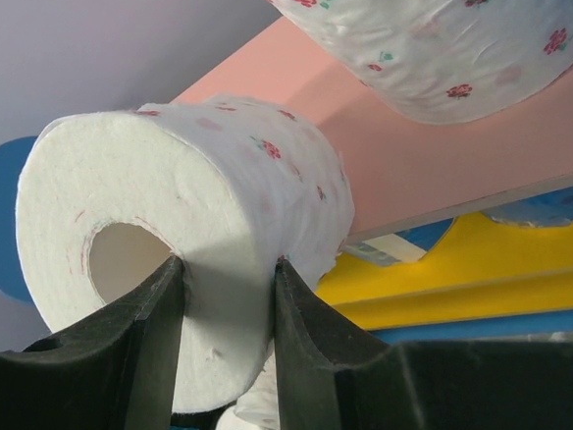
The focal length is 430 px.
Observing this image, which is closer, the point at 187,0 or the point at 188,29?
the point at 187,0

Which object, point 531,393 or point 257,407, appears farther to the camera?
point 257,407

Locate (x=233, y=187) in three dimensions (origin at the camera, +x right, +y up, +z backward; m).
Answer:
(-0.016, 0.008, -0.122)

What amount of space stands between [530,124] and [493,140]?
0.015 m

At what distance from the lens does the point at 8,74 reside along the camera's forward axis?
1.480 ft

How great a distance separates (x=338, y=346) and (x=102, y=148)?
3.85 inches

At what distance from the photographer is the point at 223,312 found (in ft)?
0.438

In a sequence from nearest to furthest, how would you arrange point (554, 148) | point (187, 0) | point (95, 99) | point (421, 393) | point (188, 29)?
point (421, 393) < point (554, 148) < point (187, 0) < point (188, 29) < point (95, 99)

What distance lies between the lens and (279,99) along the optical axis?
0.308m

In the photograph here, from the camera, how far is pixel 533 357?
34 mm

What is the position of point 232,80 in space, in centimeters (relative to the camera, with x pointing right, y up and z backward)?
(-4.7, 11.6, -36.1)

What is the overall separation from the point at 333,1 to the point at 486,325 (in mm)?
506

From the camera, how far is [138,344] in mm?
77

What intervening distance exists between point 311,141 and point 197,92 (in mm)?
240

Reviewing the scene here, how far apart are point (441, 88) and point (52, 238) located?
6.54 inches

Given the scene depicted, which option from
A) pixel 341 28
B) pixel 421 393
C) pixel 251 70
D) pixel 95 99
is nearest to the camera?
pixel 421 393

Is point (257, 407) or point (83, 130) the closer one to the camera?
point (83, 130)

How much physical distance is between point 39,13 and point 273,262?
416 mm

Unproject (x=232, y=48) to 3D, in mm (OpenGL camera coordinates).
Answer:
(-61, 183, -461)

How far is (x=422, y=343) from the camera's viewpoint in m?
0.035

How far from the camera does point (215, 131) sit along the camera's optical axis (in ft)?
0.451

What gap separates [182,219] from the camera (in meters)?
0.129

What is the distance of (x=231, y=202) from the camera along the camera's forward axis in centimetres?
12.2
